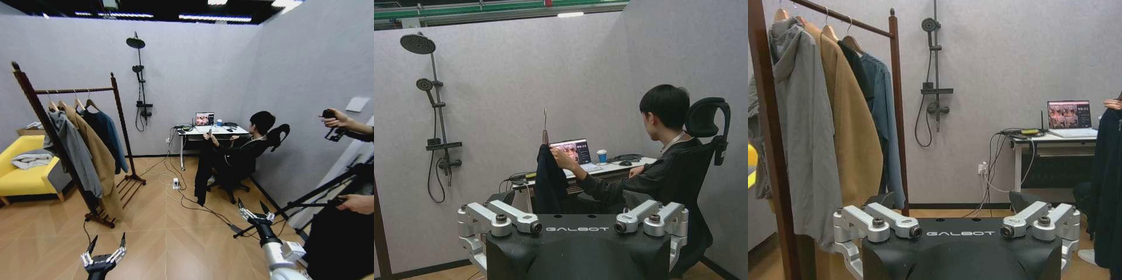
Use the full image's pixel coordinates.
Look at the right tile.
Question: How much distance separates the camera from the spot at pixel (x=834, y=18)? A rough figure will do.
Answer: 213 cm

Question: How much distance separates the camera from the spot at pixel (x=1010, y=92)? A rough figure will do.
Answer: 213 cm

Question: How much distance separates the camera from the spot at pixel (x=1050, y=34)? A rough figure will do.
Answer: 203 cm

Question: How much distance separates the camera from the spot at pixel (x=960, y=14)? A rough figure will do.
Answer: 207 cm

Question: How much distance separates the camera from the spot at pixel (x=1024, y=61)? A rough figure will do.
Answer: 208 cm

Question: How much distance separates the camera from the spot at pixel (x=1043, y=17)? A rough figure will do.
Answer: 201 cm

